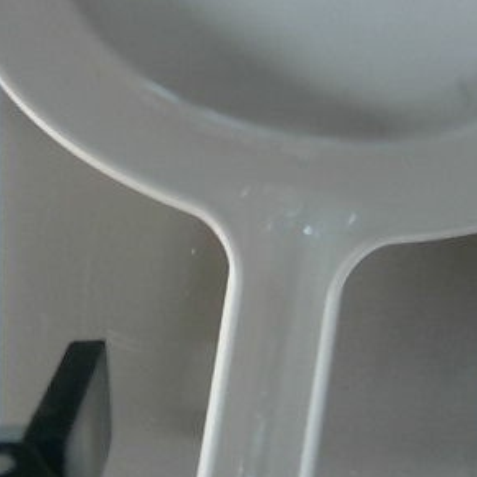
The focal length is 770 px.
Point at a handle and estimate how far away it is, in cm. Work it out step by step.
Pixel: (290, 261)
Endpoints: (210, 391), (324, 406)
Apparent size = √((324 - 210)² + (406 - 391)²) = 115 px
Real size ≈ 3.2 cm
Depth = focal length × real size / apparent size = 770 × 3.2 / 115 = 21.4 cm
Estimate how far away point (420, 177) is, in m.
0.233
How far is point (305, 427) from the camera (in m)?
0.212
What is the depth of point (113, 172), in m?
0.217
